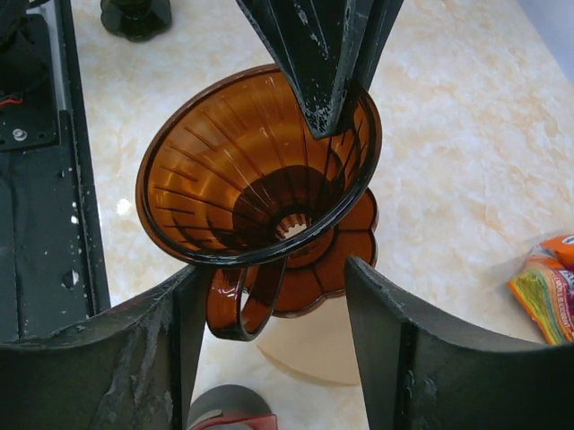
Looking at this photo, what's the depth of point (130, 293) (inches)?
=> 14.2 inches.
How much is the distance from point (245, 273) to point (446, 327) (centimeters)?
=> ~7.0 centimeters
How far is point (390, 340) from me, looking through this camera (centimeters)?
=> Roughly 9.1 centimeters.
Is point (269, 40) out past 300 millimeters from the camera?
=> No
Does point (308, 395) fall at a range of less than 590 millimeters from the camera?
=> Yes
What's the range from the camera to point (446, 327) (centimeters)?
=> Estimated at 7.8 centimeters.
